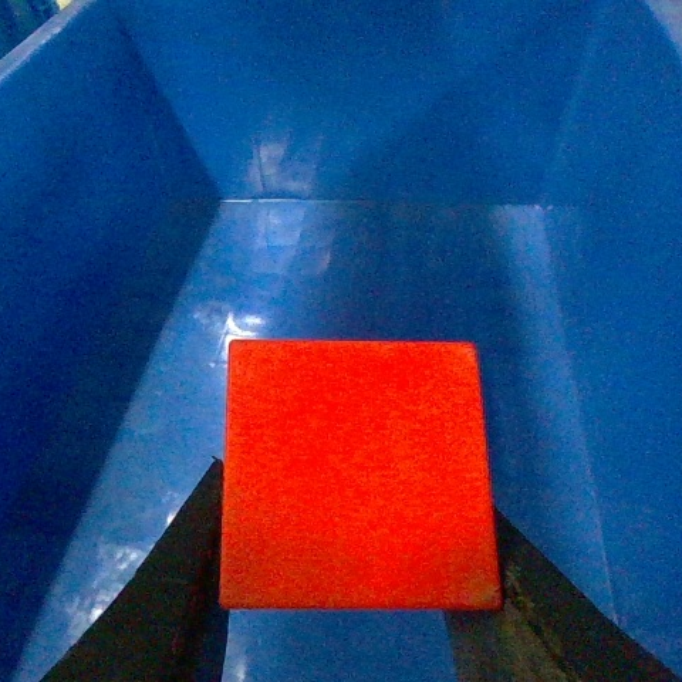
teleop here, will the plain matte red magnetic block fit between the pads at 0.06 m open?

Yes.

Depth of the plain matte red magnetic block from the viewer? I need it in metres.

Approximately 0.074 m.

